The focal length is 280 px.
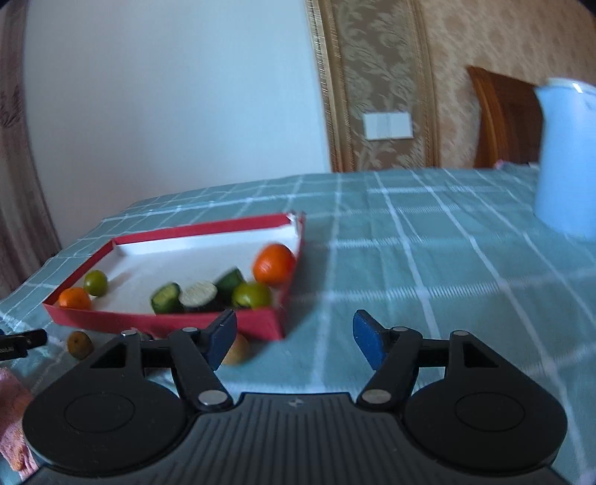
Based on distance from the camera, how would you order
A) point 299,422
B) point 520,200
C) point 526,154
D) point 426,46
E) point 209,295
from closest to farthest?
point 299,422 → point 209,295 → point 520,200 → point 426,46 → point 526,154

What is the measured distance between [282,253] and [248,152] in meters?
0.746

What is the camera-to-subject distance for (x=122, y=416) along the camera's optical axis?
1.70 inches

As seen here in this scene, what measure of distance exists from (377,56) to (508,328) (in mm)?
905

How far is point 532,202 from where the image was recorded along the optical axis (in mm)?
384

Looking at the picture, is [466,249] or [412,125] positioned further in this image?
[412,125]

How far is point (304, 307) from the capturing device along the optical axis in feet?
0.814

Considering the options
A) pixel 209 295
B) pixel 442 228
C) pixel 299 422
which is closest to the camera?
pixel 299 422

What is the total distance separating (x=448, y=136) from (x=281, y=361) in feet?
3.585

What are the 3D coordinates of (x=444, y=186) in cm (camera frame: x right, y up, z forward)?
(29.9, 12.6, 49.5)

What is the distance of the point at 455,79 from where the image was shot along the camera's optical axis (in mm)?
822

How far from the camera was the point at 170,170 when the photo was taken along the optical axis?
906mm

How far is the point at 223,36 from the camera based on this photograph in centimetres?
72.8

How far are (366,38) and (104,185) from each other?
1.096 metres

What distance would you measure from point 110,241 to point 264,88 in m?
0.713

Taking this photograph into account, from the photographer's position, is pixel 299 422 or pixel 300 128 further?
pixel 300 128

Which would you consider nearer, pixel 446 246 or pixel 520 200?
pixel 446 246

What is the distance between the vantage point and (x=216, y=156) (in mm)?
909

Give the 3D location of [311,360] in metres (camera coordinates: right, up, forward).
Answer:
(0.011, -0.080, 0.192)

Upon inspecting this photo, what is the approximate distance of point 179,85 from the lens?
2.572ft

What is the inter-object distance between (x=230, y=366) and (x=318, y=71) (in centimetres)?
84.9

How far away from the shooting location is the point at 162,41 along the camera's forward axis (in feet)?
2.302

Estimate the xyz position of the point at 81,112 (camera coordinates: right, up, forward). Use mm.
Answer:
(-833, 532, 748)
